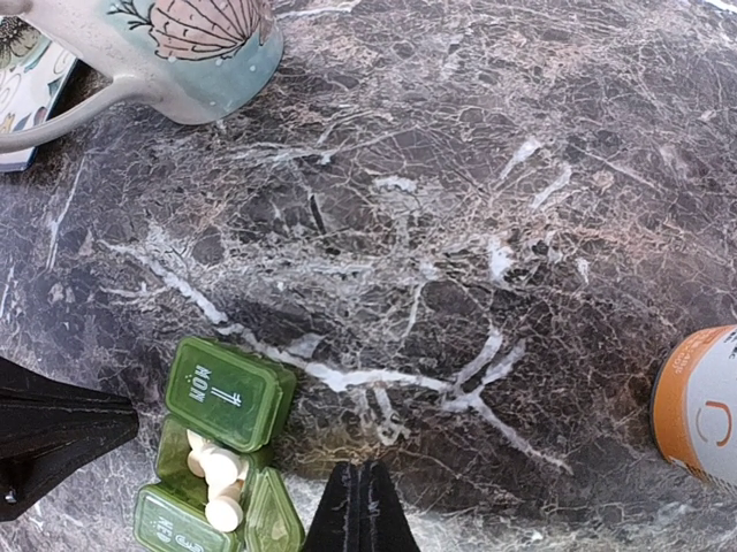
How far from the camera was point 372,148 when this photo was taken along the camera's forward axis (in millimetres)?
148

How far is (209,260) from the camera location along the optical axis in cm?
15.5

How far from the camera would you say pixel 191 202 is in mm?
164

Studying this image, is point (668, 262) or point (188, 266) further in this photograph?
point (188, 266)

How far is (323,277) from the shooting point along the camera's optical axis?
14.3cm

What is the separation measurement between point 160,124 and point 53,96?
128 millimetres

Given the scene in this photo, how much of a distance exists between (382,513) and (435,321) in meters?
0.073

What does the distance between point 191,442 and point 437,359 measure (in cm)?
9.1

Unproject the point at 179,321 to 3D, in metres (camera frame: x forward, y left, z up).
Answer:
(0.154, 0.075, -0.019)

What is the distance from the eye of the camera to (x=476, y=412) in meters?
0.122

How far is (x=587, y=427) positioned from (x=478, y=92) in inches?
5.22

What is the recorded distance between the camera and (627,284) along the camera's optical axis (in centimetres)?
11.7

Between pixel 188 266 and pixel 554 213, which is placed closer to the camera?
pixel 554 213

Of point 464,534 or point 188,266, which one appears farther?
point 188,266

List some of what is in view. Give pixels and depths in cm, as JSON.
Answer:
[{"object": "cream mug", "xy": [173, 47], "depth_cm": 11.7}]

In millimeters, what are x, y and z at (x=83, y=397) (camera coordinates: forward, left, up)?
(116, 100, -44)

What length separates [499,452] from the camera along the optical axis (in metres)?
0.117

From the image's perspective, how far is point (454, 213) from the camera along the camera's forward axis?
0.136m
